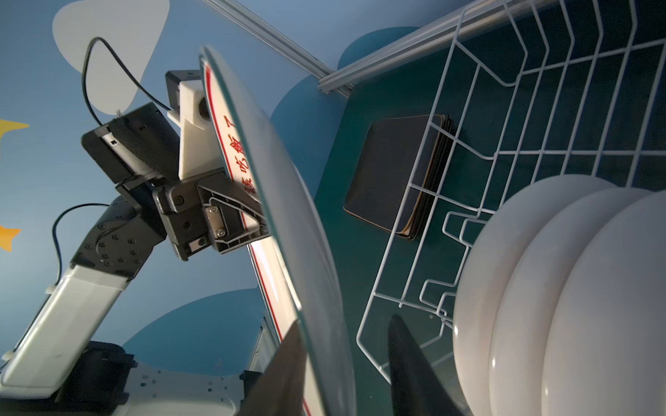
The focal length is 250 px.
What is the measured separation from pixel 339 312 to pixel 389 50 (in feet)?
1.785

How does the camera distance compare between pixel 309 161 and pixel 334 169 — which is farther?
pixel 309 161

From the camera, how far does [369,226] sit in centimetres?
52.8

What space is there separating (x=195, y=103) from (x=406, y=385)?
0.199 metres

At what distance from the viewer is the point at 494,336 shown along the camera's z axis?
5.86 inches

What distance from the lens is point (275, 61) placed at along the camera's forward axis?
706 mm

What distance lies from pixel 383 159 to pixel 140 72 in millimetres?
603

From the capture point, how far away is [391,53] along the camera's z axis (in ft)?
1.608

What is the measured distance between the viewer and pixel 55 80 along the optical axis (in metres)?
0.526

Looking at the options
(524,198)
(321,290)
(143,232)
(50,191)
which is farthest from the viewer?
(50,191)

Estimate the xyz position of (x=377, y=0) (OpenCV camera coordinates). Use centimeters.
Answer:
(8.6, -36.9, 44.7)

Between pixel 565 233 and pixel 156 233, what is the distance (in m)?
0.361

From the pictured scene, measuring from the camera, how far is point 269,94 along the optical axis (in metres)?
0.720

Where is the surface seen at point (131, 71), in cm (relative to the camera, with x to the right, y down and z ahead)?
(-47.1, -29.8, 57.7)

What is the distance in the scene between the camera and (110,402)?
366 mm

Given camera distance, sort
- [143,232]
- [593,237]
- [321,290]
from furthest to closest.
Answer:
1. [143,232]
2. [593,237]
3. [321,290]

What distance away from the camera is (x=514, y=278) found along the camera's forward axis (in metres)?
0.146

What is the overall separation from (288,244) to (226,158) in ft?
0.445

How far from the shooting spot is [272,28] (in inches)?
26.14

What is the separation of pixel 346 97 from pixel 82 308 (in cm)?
76.1

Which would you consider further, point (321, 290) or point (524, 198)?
point (524, 198)

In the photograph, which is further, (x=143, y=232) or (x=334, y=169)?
(x=334, y=169)

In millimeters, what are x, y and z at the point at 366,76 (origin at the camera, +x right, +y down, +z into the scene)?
(92, -333, 649)
